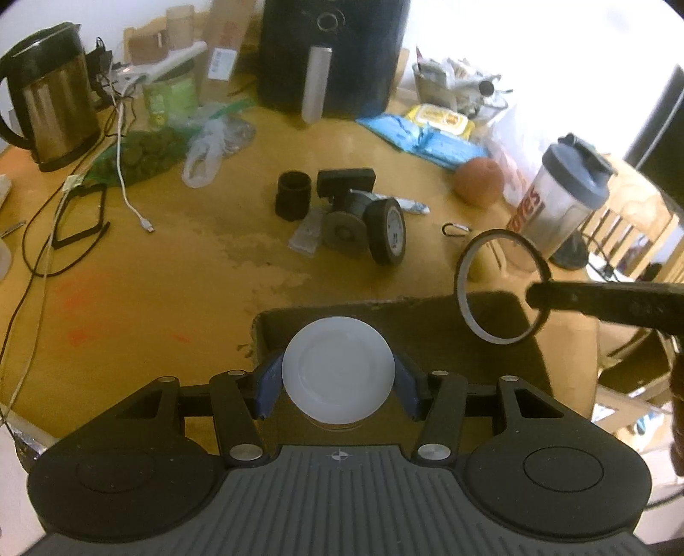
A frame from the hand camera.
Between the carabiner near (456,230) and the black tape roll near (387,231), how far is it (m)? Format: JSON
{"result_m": 0.157}
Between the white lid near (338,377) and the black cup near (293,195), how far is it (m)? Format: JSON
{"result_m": 0.258}
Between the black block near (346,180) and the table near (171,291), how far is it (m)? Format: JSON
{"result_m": 0.233}
